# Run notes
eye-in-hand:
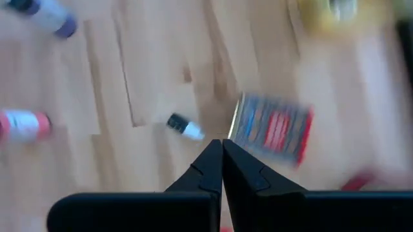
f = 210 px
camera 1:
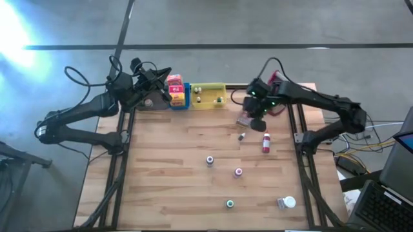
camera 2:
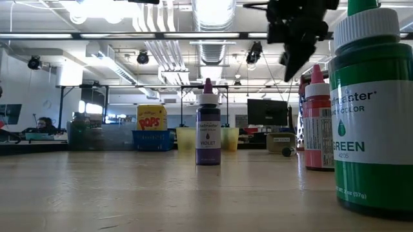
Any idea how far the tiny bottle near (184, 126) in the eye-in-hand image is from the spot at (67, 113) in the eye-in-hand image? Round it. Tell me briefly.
The distance is about 16 centimeters.
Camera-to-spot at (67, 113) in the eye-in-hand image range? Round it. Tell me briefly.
I'd say 28 centimeters.
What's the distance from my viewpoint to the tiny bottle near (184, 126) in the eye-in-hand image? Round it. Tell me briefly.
Somewhere near 26 centimeters.
